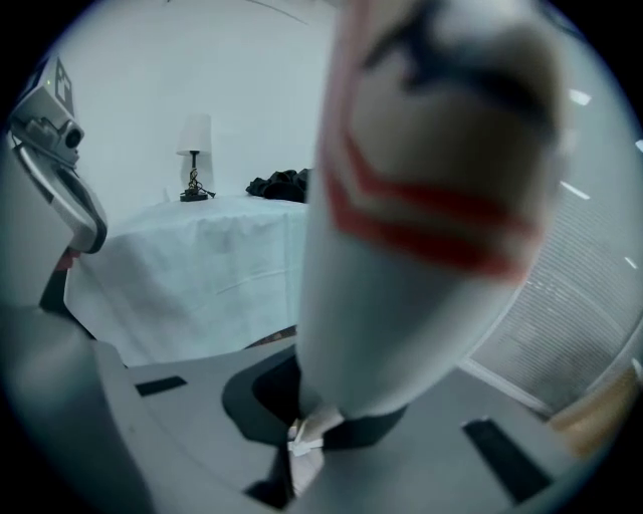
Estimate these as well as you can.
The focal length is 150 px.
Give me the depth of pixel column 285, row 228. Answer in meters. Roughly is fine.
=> Roughly 0.37 m
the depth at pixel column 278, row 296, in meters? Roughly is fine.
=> Roughly 0.45 m
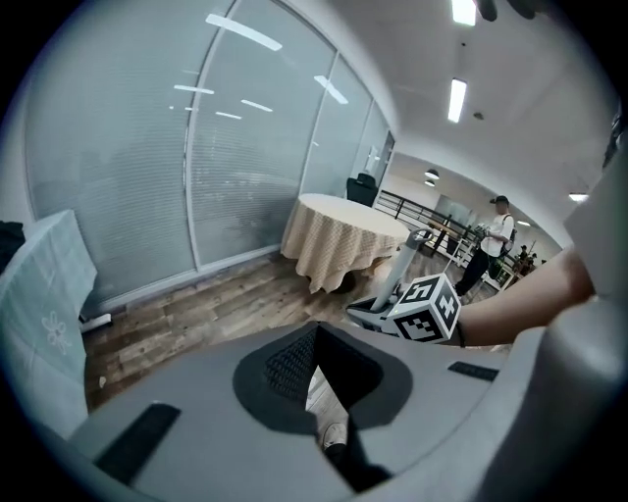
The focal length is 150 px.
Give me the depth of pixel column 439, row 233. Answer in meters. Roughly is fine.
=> Roughly 3.17 m
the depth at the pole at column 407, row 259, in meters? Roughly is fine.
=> Roughly 0.21 m
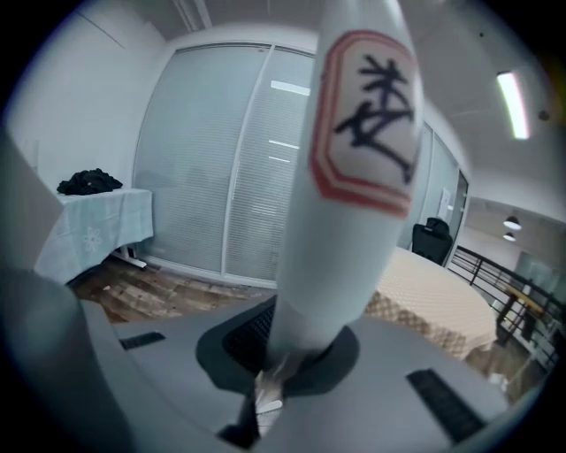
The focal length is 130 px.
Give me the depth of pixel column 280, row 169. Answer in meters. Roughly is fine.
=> Roughly 0.99 m
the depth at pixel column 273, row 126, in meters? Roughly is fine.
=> Roughly 0.88 m
